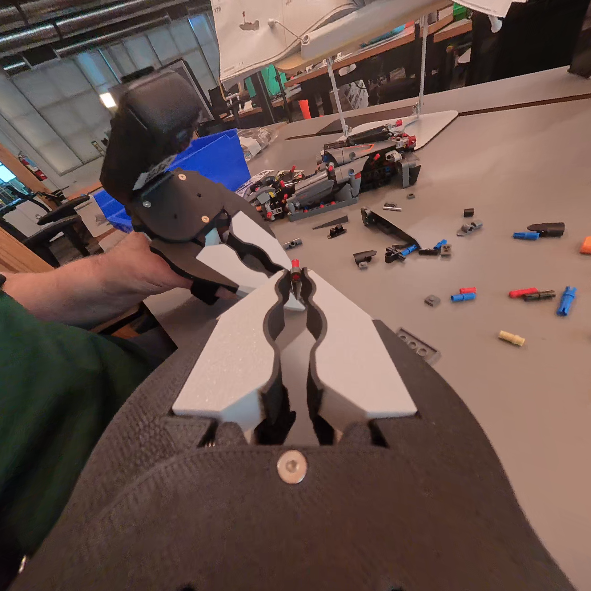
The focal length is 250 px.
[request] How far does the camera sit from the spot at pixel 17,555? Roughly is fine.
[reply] 112 mm.
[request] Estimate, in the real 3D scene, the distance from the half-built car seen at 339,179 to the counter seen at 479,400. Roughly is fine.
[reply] 286 mm.
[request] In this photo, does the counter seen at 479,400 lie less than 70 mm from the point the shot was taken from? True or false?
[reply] False.
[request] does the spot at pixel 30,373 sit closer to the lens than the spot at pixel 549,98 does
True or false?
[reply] True.
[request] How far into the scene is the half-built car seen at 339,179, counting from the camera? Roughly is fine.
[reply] 327 mm.
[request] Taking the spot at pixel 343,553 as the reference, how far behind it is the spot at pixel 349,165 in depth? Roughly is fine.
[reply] 286 mm.
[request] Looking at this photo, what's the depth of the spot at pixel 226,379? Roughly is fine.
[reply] 71 mm.
